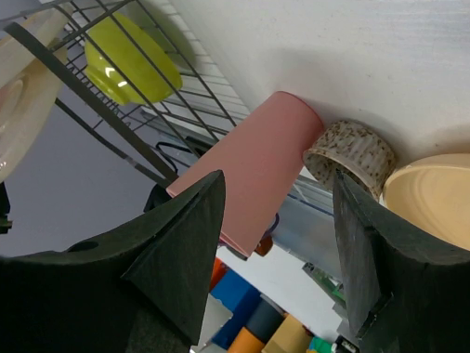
(1) Tell me whether the pink cup needs to go down or up in the image to reach the yellow-green bowl located at x=107, y=33.
Solution: Up
(2) Moving the pink cup horizontally to reach the yellow-green bowl located at x=107, y=33: right or left?
Solution: Left
